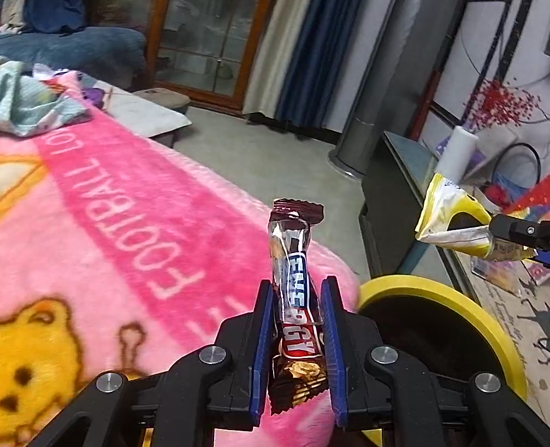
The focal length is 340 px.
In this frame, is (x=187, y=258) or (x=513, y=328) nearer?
(x=187, y=258)

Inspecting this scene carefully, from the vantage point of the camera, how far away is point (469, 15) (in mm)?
1422

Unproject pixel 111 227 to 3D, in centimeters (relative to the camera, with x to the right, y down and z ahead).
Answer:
(-16.2, 0.4, 30.4)

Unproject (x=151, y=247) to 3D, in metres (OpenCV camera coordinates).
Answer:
(-0.116, 0.023, 0.301)

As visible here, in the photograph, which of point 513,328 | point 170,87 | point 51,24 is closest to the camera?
point 513,328

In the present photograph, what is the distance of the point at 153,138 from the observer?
2.795 feet

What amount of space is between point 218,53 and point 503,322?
246.3 cm

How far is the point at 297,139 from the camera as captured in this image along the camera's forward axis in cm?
225.3

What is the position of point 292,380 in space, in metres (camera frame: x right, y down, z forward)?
(0.005, 0.048, 0.096)

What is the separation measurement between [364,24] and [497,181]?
1.414m

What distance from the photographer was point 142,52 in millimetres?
2072

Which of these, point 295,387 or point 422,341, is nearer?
point 295,387

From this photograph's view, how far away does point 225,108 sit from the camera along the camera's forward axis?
2.301 meters

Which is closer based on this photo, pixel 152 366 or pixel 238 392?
pixel 238 392

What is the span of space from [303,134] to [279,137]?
0.705 feet

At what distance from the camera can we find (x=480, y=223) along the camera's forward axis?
238 millimetres

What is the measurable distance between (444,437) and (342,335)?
43 mm

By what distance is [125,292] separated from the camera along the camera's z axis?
249mm

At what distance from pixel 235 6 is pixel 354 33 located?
90.4 centimetres

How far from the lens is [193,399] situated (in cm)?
6.3

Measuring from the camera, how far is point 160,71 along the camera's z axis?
2.393m

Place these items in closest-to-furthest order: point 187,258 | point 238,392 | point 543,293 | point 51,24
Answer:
point 238,392 → point 187,258 → point 543,293 → point 51,24

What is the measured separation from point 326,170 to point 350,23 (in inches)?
37.65
